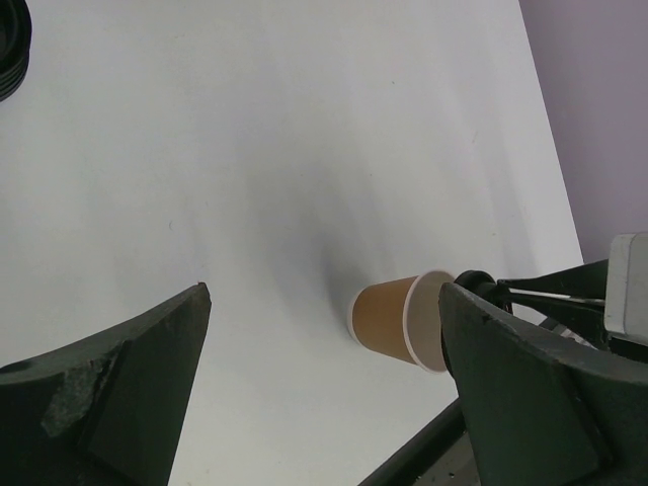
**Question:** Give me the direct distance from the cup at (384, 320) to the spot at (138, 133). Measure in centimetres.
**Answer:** 24.4 centimetres

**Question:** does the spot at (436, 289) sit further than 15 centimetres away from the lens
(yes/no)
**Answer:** Yes

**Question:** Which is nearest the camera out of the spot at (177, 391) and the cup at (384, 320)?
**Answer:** The spot at (177, 391)

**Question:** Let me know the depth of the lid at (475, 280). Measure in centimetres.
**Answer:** 30.7 centimetres

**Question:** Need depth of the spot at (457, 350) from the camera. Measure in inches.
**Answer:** 5.1 inches

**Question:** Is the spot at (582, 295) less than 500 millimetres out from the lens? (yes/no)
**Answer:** Yes

